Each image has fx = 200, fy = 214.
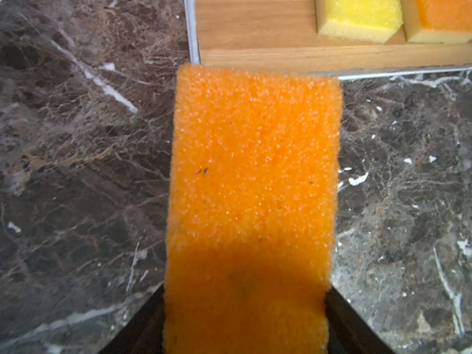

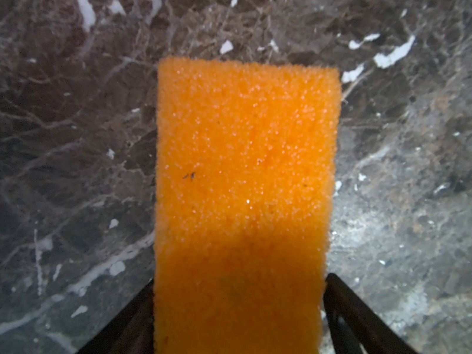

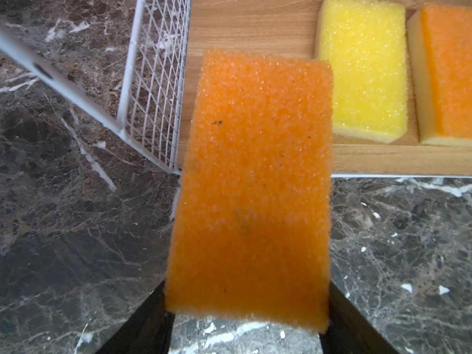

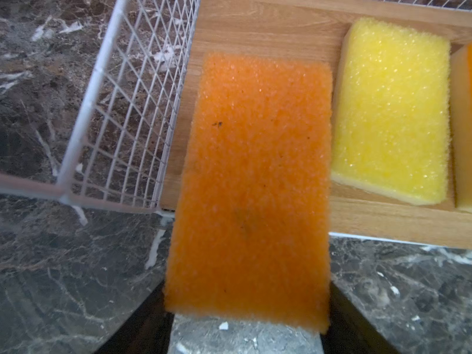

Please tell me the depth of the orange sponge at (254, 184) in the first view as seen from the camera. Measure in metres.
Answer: roughly 0.07 meters
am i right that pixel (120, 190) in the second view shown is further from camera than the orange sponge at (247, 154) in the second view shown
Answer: yes
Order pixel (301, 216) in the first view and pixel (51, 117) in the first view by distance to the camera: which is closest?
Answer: pixel (301, 216) in the first view
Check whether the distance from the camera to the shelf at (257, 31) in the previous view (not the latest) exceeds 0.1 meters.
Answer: yes
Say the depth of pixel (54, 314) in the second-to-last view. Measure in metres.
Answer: roughly 0.16 meters
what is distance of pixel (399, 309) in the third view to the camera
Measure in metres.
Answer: roughly 0.15 meters
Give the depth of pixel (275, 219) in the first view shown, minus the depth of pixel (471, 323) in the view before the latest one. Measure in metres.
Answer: -0.08 meters
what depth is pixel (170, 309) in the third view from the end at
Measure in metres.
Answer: roughly 0.08 meters
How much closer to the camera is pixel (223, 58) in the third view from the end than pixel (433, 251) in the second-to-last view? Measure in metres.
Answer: 0.07 meters
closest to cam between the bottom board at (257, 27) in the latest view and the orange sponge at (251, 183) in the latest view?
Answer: the orange sponge
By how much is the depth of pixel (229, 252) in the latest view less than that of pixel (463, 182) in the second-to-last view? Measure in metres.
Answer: 0.09 meters
